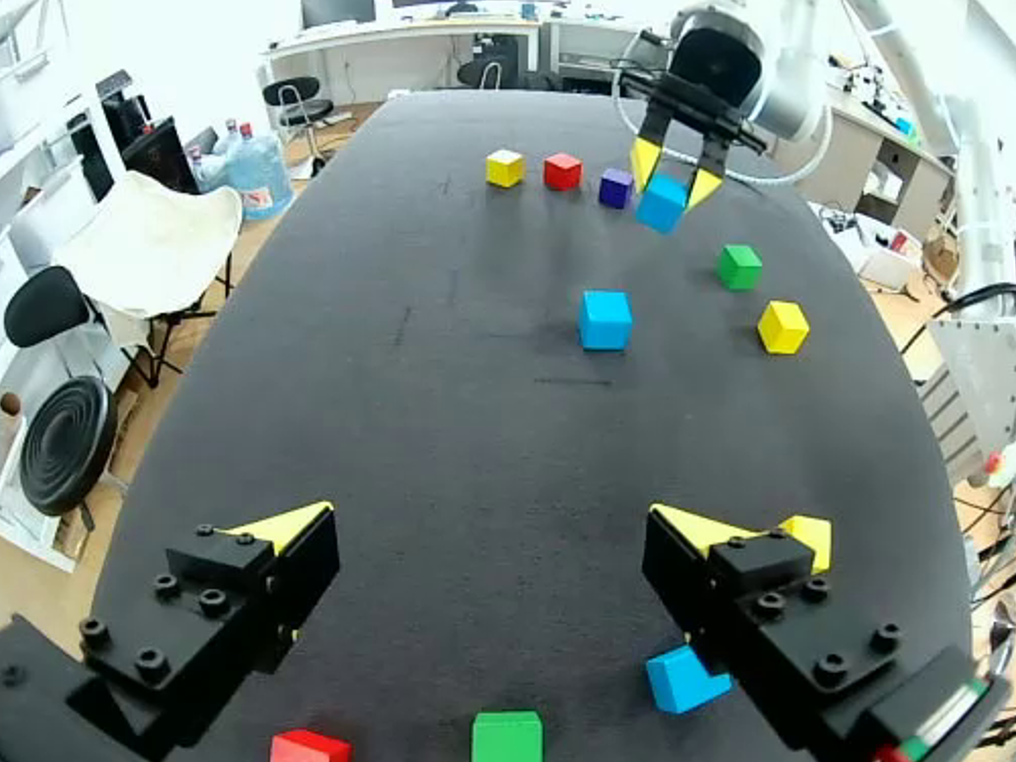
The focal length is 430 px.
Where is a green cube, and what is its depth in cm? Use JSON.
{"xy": [738, 263], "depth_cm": 32.2}
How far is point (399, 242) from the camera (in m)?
0.391
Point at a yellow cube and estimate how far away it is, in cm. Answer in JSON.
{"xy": [783, 326], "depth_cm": 27.5}
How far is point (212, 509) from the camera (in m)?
0.222
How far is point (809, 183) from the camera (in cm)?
149.5
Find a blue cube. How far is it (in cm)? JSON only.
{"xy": [606, 313], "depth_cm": 28.4}
